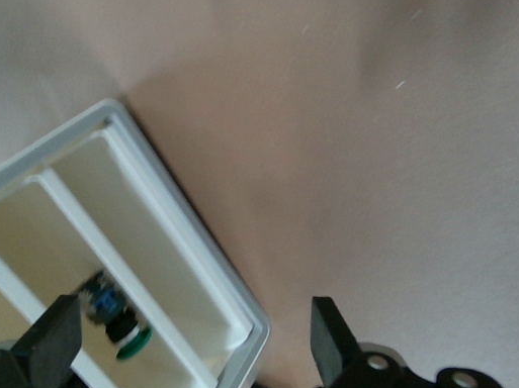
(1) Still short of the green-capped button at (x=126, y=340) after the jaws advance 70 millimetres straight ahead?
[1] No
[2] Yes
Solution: 2
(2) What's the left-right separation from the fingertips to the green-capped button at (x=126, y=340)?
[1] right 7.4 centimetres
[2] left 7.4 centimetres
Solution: 2
